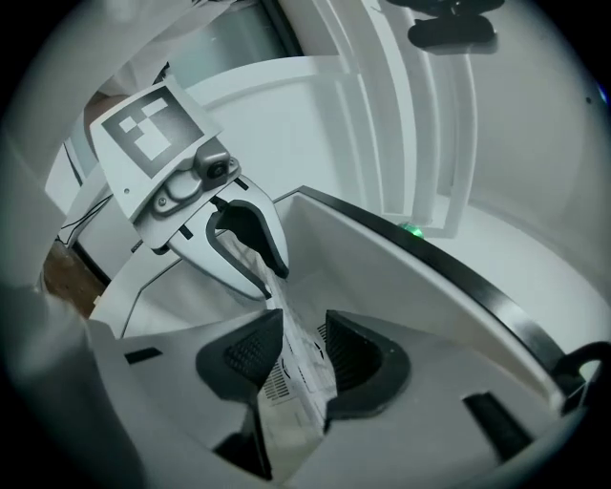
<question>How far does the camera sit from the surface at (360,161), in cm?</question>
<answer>87.1 centimeters.</answer>
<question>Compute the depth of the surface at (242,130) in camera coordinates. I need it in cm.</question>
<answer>51.4 centimeters.</answer>
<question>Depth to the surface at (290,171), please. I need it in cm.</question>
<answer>70.5 centimeters.</answer>
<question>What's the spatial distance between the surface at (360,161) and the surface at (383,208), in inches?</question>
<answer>19.6 inches.</answer>
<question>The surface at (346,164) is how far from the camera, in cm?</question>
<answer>83.5 centimeters.</answer>
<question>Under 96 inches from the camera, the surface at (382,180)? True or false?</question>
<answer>True.</answer>
